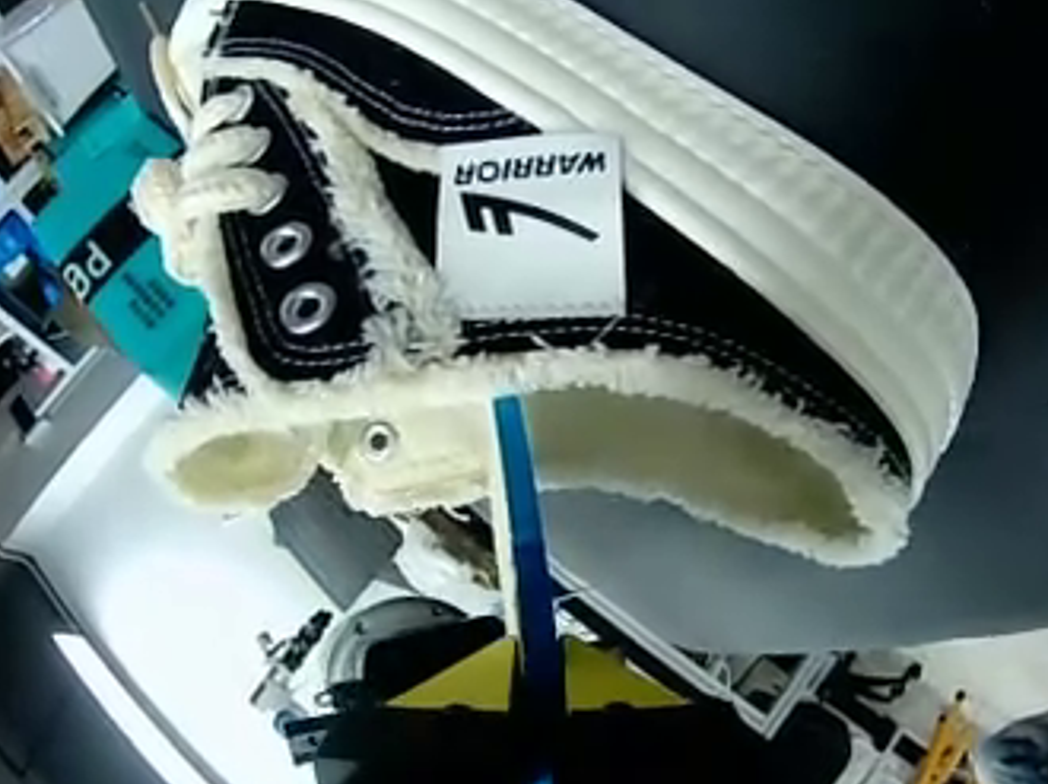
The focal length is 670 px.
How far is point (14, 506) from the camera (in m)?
2.765
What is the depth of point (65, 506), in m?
2.985
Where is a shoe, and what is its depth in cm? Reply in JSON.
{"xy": [754, 366], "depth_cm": 10.5}
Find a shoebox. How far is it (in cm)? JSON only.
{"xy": [90, 233], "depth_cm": 44.4}
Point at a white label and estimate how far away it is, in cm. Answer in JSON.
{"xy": [535, 201], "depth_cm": 11.1}
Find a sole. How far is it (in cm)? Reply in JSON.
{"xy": [824, 249], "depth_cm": 10.1}
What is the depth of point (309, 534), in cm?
310.6
